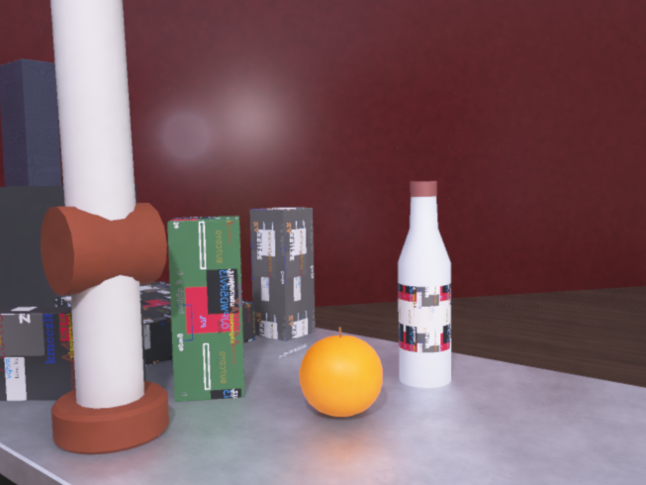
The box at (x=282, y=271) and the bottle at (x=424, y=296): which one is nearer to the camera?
The bottle.

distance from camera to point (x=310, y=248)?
37.4 inches.

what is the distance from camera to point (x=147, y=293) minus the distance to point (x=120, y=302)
17.6 inches.

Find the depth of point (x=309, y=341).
35.9 inches.

